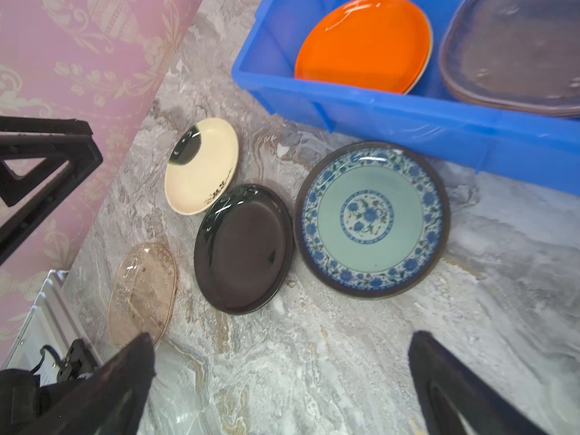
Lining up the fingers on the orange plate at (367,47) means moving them 0.10 meters right and 0.10 meters up.
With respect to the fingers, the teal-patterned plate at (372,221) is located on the right.
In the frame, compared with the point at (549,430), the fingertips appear higher.
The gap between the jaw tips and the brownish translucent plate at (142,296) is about 0.39 meters.
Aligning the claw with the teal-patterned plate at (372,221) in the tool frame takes 0.10 meters right and 0.05 meters down.
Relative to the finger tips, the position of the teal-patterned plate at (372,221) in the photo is higher.
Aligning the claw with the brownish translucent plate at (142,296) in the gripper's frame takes 0.22 meters left and 0.22 meters down.
